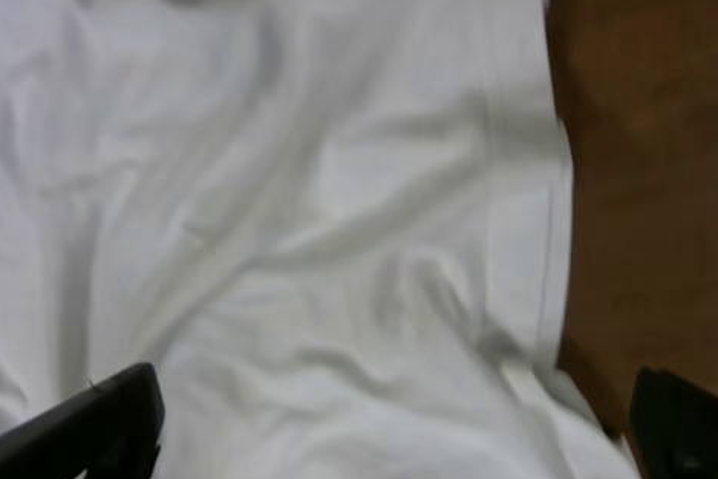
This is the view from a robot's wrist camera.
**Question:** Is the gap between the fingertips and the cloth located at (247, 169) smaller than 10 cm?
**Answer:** no

